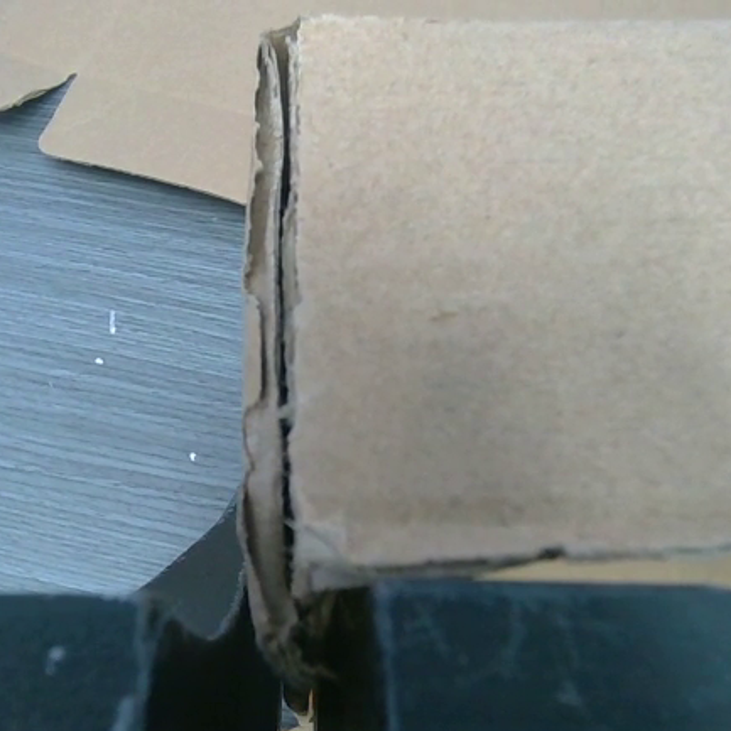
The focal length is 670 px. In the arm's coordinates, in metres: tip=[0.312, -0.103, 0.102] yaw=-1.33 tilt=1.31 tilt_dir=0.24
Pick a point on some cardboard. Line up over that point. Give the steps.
Cardboard: pixel (157, 105)
Where the gripper would land: (295, 489)
Offset right in the picture: about -0.066 m
Offset up in the picture: about 0.210 m
Picture right, in the arm's axes = (cos(yaw), sin(yaw)) = (cos(-1.33), sin(-1.33)) = (0.238, -0.971)
Picture up, in the arm's axes = (-sin(yaw), cos(yaw)) = (0.971, 0.238)
Move = offset right * picture right + offset up * picture up = -0.066 * (0.238, -0.971) + 0.210 * (0.971, 0.238) = (0.188, 0.114) m
Target = tip + move = (0.312, -0.103) + (0.188, 0.114) = (0.500, 0.011) m
Length of the move = sqrt(0.188^2 + 0.114^2) = 0.220 m
Lined up already (within 0.02 m)? 0.220 >= 0.02, so no
